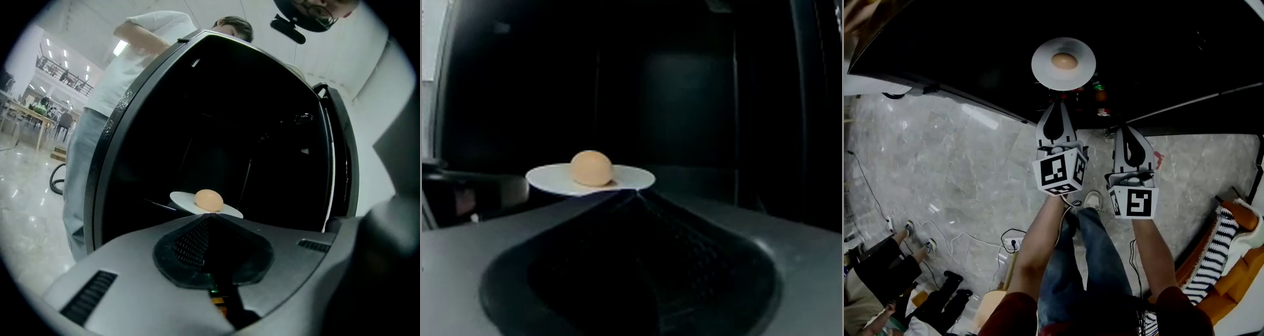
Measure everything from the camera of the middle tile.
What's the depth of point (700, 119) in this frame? 41.1 centimetres.
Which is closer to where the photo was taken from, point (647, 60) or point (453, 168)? Point (453, 168).
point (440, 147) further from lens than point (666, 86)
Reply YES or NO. NO.
